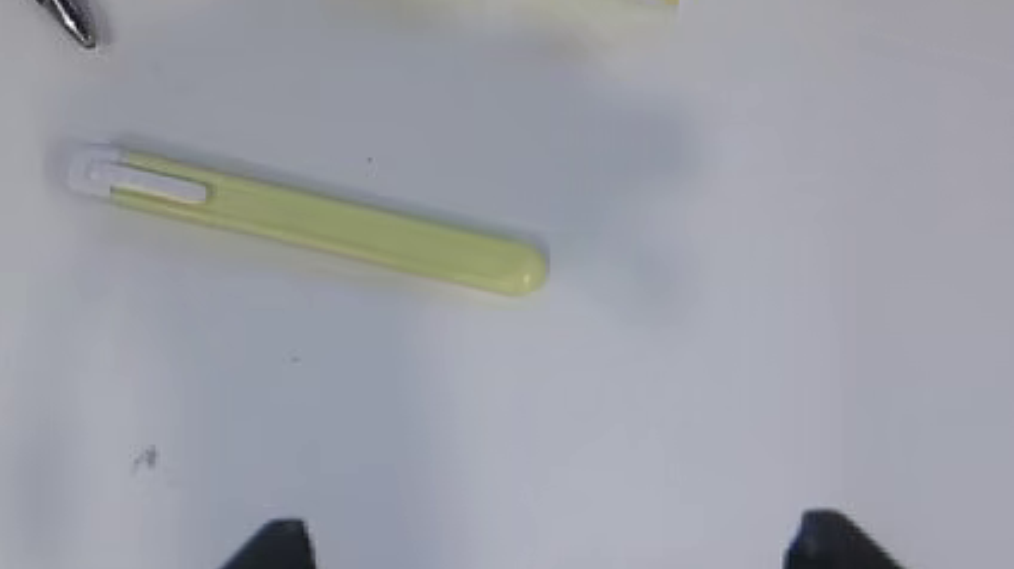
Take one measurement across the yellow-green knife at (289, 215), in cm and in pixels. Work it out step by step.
True span: about 12.9 cm
Endpoints: (71, 165), (544, 274)
Apparent span = sqrt((544 - 71)^2 + (274 - 165)^2) = 485 px
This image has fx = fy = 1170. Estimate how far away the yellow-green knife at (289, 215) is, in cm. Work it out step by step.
Distance = focal length * true span / apparent span = 1170 * 12.9 / 485 = 31.1 cm
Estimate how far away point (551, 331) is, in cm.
32.7
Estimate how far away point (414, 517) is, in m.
0.326
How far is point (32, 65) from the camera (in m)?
0.325
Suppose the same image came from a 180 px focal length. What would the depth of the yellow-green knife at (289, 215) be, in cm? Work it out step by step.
Distance = focal length * true span / apparent span = 180 * 12.9 / 485 = 4.8 cm
